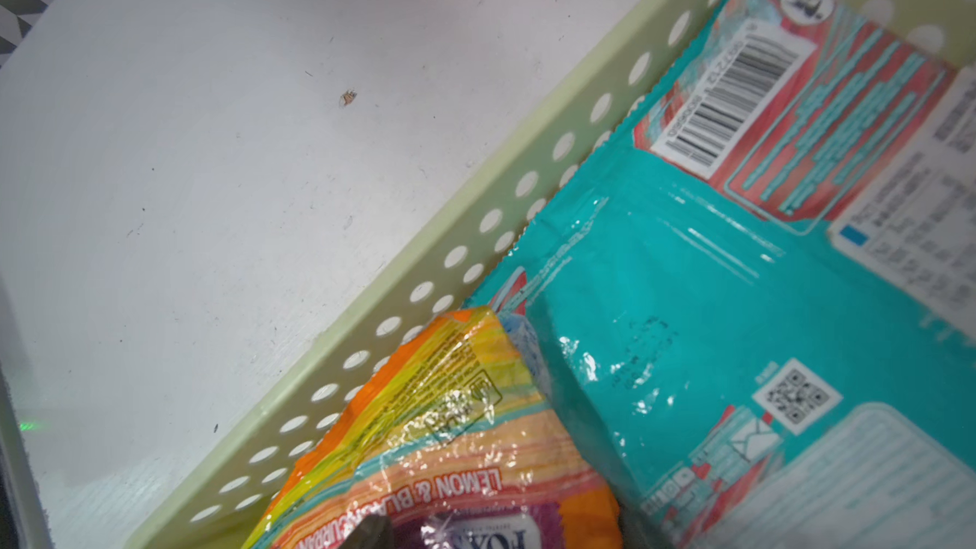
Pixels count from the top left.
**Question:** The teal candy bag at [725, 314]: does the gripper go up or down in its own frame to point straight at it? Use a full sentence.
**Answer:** To aim directly at the teal candy bag at [725, 314], the end effector must shift, in its own frame, up.

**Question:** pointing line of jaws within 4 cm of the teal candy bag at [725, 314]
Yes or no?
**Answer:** no

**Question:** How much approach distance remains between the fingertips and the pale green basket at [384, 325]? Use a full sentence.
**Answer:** The approach depth from the fingertips to the pale green basket at [384, 325] is about 43 mm.

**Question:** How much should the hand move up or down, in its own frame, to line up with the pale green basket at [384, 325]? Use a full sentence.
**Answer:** In gripper coordinates, the vertical correction needed to align with the pale green basket at [384, 325] is 32 mm up.

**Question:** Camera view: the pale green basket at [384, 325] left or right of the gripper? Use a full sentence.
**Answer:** The side of the gripper that the pale green basket at [384, 325] is on is the left.

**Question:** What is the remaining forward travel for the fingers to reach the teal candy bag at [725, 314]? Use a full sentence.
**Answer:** Along the gripper's pointing direction, the teal candy bag at [725, 314] lies ahead of the fingertips by 26 mm.

